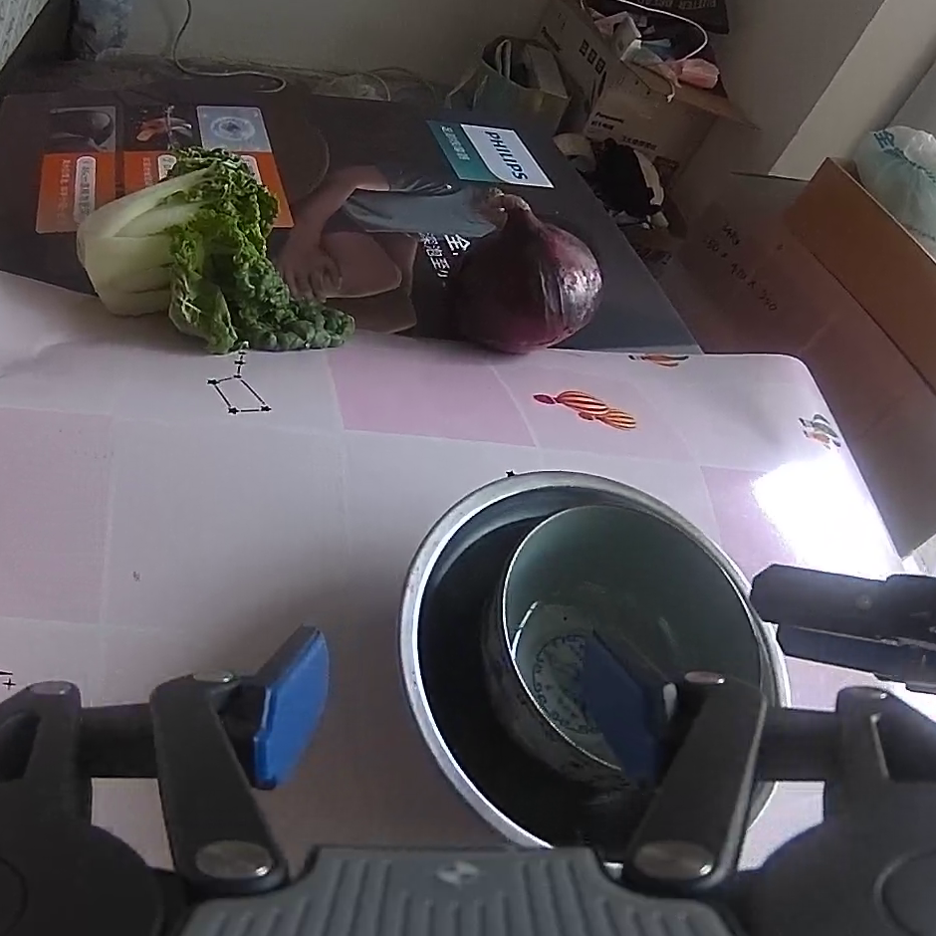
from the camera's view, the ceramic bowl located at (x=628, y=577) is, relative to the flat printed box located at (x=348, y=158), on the right.
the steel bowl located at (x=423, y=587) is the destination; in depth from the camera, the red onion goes closer
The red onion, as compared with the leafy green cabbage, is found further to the right in the image.
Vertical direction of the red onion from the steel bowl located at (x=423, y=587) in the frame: up
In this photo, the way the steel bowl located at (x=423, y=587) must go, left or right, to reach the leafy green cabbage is left.
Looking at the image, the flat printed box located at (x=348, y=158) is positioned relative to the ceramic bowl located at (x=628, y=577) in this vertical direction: up.
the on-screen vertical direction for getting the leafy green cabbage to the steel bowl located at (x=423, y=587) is down
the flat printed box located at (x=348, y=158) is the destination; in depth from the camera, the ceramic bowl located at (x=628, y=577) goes farther
